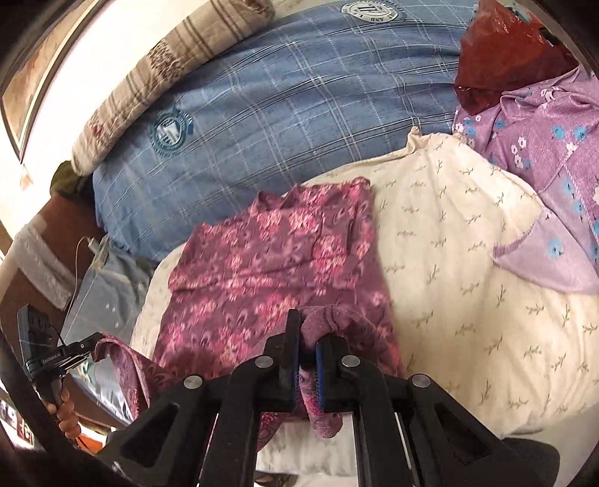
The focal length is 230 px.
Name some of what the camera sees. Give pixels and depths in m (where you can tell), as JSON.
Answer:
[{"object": "lilac flowered garment", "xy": [543, 161]}, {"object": "cushion", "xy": [468, 262], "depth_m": 0.233}, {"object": "red bag", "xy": [502, 53]}]

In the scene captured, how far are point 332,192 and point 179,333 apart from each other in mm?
372

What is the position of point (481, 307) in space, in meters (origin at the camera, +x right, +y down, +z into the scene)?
(0.202, 0.059, 0.199)

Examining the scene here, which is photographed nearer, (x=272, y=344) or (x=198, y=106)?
(x=272, y=344)

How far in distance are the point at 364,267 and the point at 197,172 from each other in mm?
478

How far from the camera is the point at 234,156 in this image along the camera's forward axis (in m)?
0.495

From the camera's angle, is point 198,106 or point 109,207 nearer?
point 198,106

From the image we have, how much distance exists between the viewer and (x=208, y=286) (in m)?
0.398

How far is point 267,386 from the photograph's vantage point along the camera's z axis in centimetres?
7.0

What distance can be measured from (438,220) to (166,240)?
2.318ft

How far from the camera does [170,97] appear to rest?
1.366 ft

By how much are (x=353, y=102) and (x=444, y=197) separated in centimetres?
27.9

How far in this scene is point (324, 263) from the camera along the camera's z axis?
32.9cm

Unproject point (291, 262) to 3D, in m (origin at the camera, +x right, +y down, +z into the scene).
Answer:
(-0.019, 0.010, 0.351)

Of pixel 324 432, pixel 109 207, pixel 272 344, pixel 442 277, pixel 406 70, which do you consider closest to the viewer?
pixel 272 344

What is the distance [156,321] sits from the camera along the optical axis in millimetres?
416

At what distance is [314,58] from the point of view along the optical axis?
0.353 metres

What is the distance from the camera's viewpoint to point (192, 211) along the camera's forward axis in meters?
0.570
